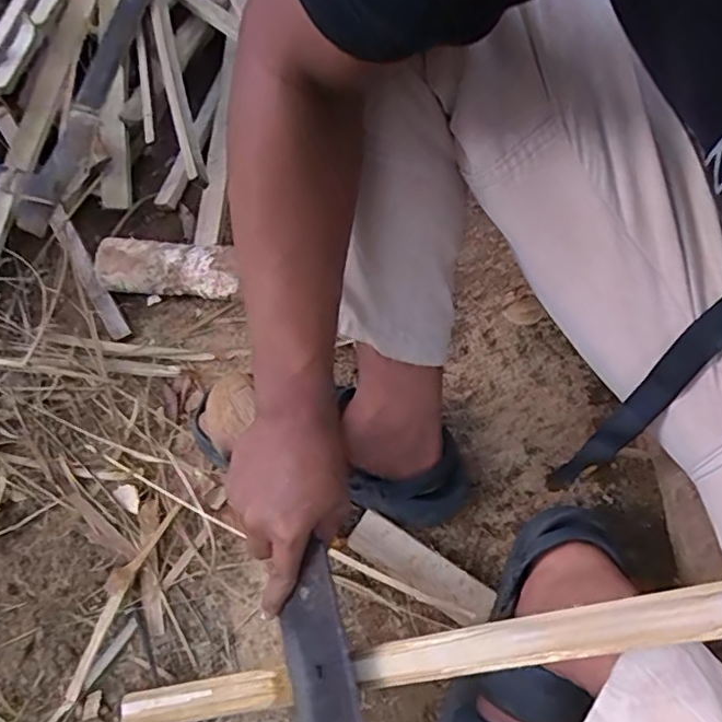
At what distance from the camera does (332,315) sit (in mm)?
412

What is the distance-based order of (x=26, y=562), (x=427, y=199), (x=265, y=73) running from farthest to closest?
(x=26, y=562) → (x=427, y=199) → (x=265, y=73)

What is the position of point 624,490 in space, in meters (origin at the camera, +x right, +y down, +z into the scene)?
(0.265, 0.132, 0.606)

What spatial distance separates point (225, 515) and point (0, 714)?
0.845 feet

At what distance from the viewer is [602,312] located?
41.3 centimetres

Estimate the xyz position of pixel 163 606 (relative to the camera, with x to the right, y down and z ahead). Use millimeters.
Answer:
(-184, 230, 552)

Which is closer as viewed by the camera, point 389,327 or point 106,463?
point 389,327

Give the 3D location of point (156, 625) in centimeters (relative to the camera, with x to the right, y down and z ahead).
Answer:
(-18.9, 24.5, 54.6)

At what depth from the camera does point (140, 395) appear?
0.670m

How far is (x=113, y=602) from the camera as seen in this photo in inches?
21.47

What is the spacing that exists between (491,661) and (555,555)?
0.491 ft

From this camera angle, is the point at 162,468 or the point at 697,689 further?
the point at 162,468

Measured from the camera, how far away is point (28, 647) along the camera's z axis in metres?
0.542

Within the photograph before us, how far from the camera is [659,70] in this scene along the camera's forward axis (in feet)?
0.804

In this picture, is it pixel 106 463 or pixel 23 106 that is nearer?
pixel 106 463

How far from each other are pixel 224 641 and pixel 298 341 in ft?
1.027

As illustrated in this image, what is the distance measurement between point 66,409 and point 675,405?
586 millimetres

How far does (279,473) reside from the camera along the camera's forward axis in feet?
1.321

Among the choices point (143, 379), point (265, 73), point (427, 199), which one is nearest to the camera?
point (265, 73)

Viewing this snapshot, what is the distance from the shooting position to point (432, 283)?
1.585 feet

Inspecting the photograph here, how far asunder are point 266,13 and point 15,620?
0.549 meters

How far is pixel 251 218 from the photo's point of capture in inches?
14.83

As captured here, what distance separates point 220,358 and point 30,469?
0.226 meters
